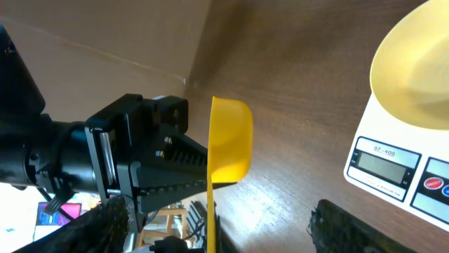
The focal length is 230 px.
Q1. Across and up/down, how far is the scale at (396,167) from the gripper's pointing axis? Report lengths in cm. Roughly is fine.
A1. Right 19 cm / down 8 cm.

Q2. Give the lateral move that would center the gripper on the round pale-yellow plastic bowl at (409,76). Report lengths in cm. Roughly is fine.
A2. Right 20 cm.

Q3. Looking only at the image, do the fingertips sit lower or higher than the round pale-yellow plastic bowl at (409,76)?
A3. Lower.

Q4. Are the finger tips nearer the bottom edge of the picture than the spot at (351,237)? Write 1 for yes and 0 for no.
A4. 0.

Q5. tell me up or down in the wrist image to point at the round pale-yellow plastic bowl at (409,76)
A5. Up.

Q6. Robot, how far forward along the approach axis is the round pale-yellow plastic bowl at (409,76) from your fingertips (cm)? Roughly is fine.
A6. 17 cm.

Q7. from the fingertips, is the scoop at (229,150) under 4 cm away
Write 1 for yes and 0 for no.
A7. 0

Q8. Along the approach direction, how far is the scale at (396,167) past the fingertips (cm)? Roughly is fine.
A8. 14 cm.

